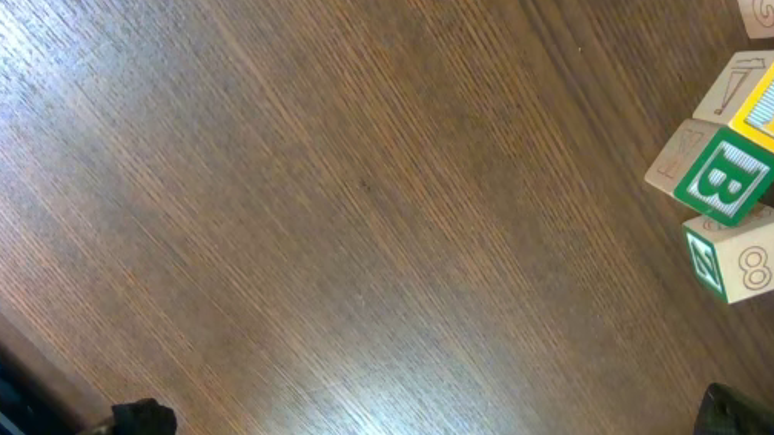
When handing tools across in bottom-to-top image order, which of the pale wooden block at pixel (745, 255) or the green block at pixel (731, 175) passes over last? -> The green block.
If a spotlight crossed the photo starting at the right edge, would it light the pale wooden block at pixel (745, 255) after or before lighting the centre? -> Before.
